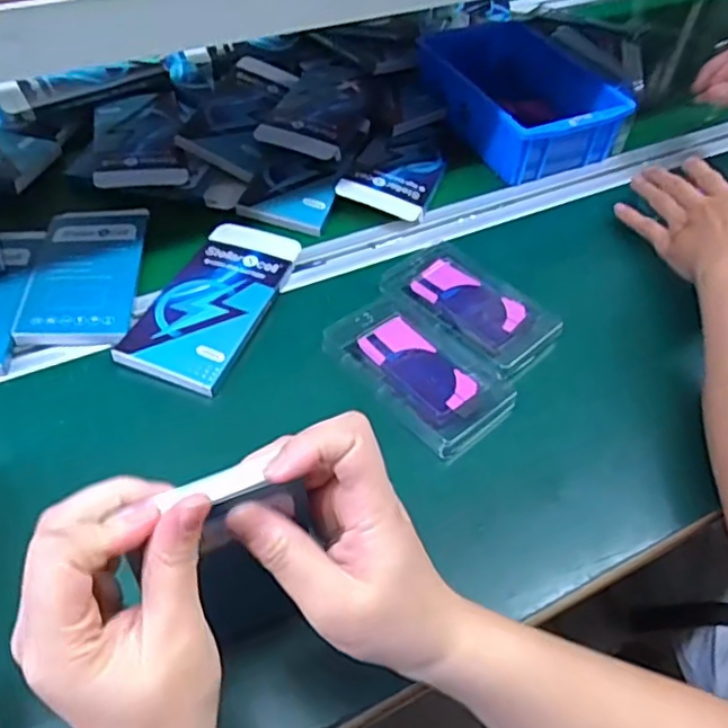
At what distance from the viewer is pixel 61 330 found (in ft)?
1.571

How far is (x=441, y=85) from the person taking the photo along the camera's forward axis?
0.685 metres

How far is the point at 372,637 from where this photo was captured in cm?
28.6

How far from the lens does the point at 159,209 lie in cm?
59.9

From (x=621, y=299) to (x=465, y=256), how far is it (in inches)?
5.03

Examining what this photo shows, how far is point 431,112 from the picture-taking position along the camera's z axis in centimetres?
68.4

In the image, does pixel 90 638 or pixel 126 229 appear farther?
pixel 126 229

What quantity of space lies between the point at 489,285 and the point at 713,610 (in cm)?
36.8

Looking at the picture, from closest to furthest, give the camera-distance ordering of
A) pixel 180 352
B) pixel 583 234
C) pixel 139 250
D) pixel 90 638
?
pixel 90 638 → pixel 180 352 → pixel 139 250 → pixel 583 234

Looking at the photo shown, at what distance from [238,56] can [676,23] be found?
0.794 meters

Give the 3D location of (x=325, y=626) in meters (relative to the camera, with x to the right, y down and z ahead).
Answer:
(-0.016, 0.110, 0.281)

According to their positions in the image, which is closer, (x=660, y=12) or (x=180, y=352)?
(x=180, y=352)

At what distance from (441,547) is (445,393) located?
10.6cm

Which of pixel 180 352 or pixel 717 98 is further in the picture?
pixel 717 98

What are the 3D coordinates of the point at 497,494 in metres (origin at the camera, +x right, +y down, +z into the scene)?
(0.086, 0.084, 0.433)

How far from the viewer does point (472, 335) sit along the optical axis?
50.7 centimetres

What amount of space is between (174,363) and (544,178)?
1.316 feet

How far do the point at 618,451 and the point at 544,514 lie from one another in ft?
0.237

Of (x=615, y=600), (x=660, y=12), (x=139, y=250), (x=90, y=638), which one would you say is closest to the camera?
(x=90, y=638)

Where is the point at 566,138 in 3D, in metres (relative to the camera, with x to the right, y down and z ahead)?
(0.187, -0.209, 0.621)

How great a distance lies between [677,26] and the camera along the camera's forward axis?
109.8 centimetres

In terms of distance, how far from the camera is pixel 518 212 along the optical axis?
60.2 cm

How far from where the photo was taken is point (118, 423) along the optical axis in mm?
458
